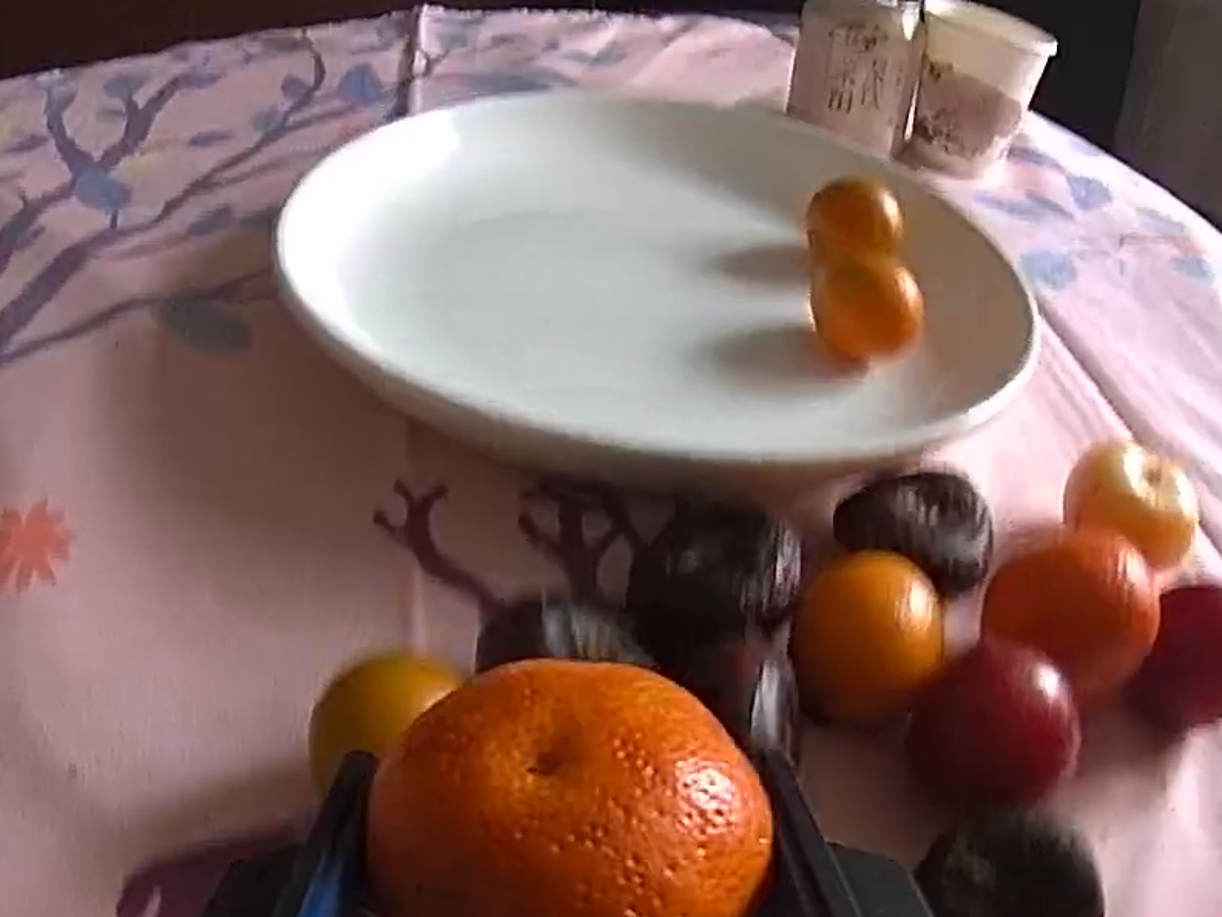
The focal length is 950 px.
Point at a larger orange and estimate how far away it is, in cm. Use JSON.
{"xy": [570, 832], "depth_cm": 8.9}
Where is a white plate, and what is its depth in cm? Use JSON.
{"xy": [570, 281], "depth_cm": 32.7}
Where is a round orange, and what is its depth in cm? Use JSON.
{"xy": [1076, 595], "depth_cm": 19.0}
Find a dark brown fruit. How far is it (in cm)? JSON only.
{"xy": [1016, 880], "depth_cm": 15.4}
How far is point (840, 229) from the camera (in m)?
0.325
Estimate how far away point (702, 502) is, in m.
0.226
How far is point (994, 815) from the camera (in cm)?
16.4
